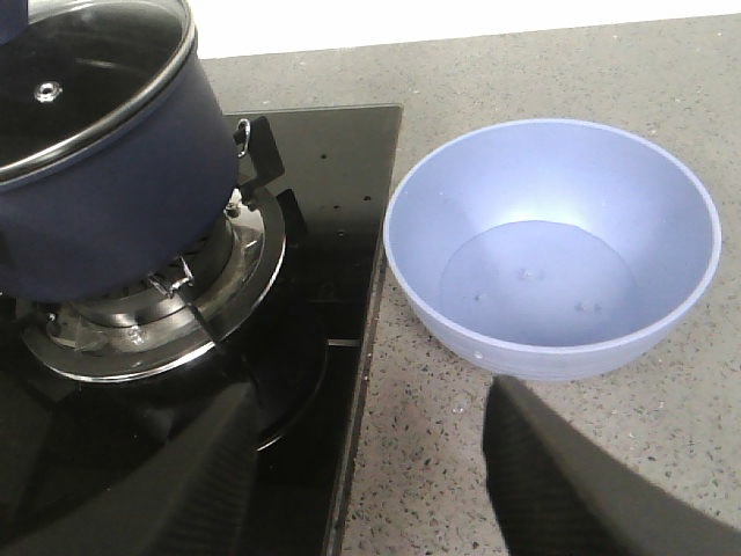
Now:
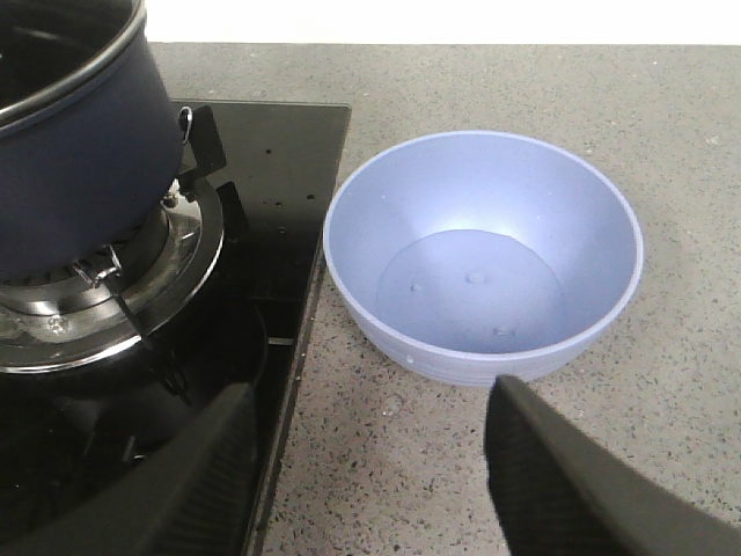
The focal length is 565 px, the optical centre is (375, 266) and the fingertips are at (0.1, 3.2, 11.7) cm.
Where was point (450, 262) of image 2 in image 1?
[514, 255]
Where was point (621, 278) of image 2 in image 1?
[697, 262]
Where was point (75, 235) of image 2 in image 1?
[144, 253]
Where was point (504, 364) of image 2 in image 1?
[576, 356]
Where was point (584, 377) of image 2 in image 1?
[662, 366]
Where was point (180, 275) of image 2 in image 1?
[246, 282]
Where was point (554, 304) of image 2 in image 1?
[625, 292]
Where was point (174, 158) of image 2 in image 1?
[231, 172]
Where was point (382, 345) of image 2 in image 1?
[448, 342]
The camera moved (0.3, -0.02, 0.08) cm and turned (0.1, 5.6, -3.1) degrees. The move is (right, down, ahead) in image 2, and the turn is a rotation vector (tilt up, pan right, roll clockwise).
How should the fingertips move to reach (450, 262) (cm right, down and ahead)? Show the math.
Same point in image 1: (514, 255)
Lens distortion: small
With the camera's turn undone = (514, 255) rotated by (-0.1, -5.6, 3.1) degrees = (457, 262)
Disparity in x = 457 − 450 = 7 px, too small to triangulate
Depth by eye ≈ 34.0 cm
Right of the camera = (x − centre x) × depth ÷ focal length = (450 − 375) × 34.0 ÷ 565 = 4.5 cm
Down from the camera = (y − centre y) × depth ÷ focal length = (262 − 266) × 34.0 ÷ 565 = -0.2 cm
Offset = (right, down, depth) − fingertips = (4.5, -0.2, 34.0) − (0.1, 3.2, 11.7) = (4.4, -3.4, 22.3) cm
Between the fingers? no
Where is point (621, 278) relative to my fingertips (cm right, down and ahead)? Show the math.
Same point in image 1: (697, 262)
Lens distortion: small
With the camera's turn undone = (697, 262) rotated by (-0.1, -5.6, 3.1) degrees = (627, 278)
Disparity in x = 627 − 621 = 6 px, too small to triangulate
Depth by eye ≈ 26.0 cm
Right of the camera = (x − centre x) × depth ÷ focal length = (621 − 375) × 26.0 ÷ 565 = 11.3 cm
Down from the camera = (y − centre y) × depth ÷ focal length = (278 − 266) × 26.0 ÷ 565 = 0.6 cm
Offset = (right, down, depth) − fingertips = (11.3, 0.6, 26.0) − (0.1, 3.2, 11.7) = (11.2, -2.6, 14.3) cm
Between the fingers? no
